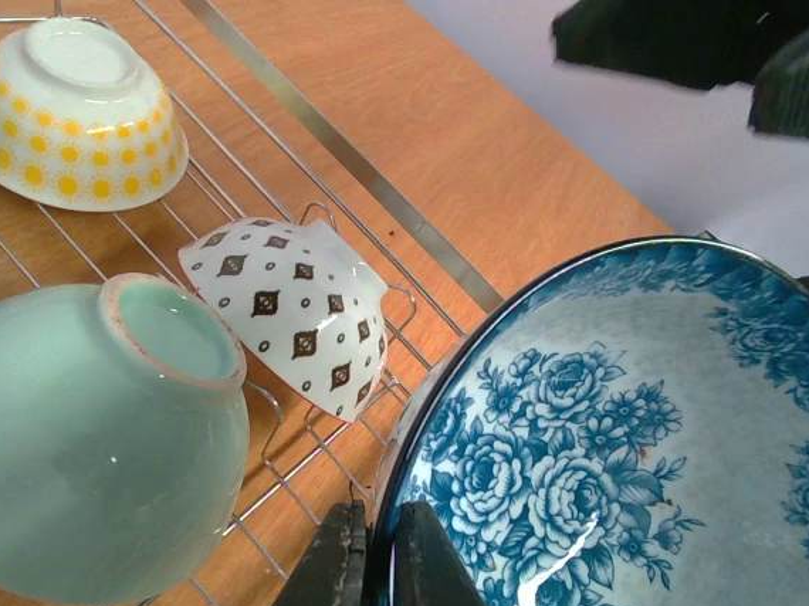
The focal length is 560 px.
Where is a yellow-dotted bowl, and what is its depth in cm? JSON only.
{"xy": [65, 119], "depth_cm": 27.8}
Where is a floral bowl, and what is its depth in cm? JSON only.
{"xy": [618, 453], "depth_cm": 14.8}
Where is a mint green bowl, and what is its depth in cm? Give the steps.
Location: (88, 412)
Endpoints: (87, 285), (87, 605)
Apparent size = 605 − 285 = 320 px
Physical size ≈ 9.5 cm
Depth = focal length × physical size ÷ apparent size = 560 × 9.5 ÷ 320 = 16.6 cm
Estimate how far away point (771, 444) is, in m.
0.149
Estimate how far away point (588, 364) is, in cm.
14.0
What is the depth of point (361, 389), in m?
0.250
